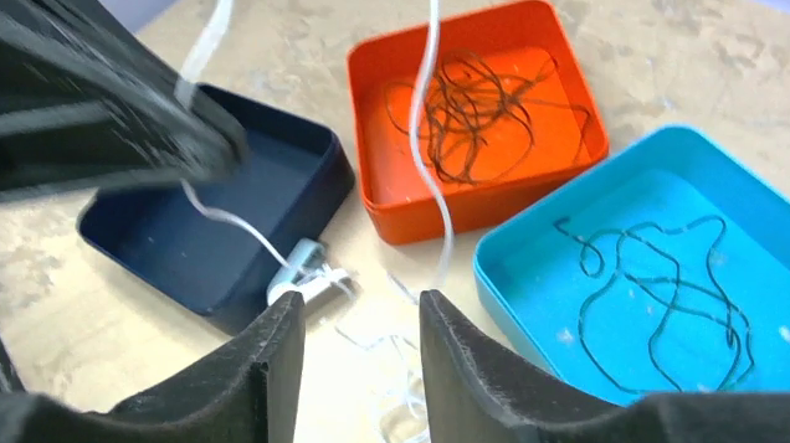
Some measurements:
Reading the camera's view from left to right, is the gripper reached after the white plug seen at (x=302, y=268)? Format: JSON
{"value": "yes"}

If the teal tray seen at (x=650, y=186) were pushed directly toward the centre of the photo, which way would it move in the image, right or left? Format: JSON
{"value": "left"}

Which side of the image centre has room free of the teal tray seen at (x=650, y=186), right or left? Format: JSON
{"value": "left"}

